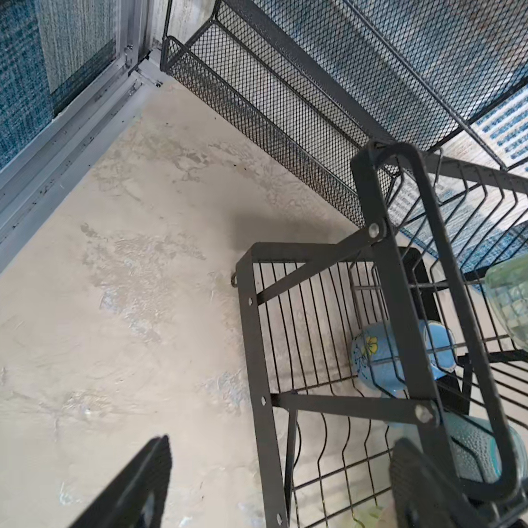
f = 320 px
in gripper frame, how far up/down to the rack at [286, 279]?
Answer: Go 41 millimeters down.
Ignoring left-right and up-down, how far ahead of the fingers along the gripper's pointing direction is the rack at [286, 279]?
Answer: 188 millimeters more.
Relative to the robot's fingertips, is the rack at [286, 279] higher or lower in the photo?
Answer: In the photo, the rack at [286, 279] appears higher than the robot's fingertips.
